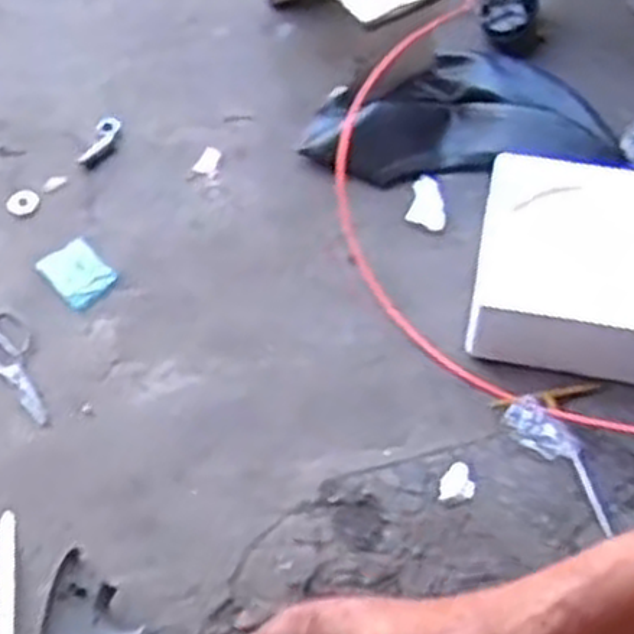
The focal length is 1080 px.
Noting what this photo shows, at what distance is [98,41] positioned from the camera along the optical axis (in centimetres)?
201.8

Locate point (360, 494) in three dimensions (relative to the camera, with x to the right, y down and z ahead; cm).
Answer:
(6.1, 25.4, 155.6)

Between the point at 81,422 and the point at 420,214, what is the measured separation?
0.644 m

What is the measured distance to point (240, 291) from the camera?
1.756 m

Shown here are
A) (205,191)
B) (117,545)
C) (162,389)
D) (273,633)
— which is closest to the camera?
(273,633)

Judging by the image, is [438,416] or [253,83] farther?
[253,83]

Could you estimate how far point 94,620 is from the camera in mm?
1414

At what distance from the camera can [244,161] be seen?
1871mm

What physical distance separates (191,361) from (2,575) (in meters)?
0.430

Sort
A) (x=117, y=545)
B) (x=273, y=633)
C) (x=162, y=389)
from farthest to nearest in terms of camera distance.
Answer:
1. (x=162, y=389)
2. (x=117, y=545)
3. (x=273, y=633)

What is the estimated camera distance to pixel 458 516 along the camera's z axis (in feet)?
5.029

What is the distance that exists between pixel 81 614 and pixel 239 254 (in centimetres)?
64.7

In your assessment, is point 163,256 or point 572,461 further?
point 163,256

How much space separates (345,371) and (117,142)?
62.1cm

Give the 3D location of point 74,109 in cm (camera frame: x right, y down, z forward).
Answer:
(-44.0, -37.7, 194.9)

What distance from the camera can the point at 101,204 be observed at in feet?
6.083

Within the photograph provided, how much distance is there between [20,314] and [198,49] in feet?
2.113

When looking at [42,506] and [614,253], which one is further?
[614,253]

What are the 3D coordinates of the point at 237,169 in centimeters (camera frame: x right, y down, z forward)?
(-13.7, -25.3, 186.1)

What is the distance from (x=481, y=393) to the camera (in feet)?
5.346

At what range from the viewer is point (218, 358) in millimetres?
1697

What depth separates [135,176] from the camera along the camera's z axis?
1904 millimetres

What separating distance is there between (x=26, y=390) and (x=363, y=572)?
1.898 ft
